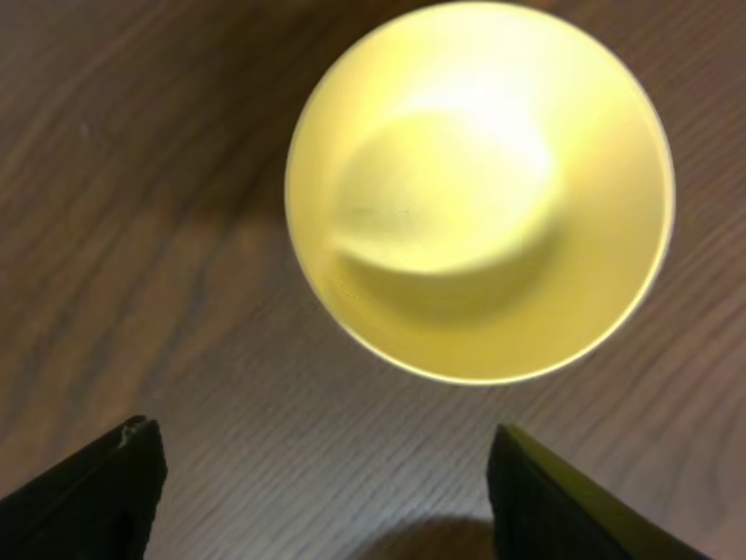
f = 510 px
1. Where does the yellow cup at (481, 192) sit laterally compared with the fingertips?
64 mm right
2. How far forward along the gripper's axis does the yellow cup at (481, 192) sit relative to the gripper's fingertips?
Roughly 125 mm
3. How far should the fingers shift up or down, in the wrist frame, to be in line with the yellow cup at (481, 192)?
19 mm up
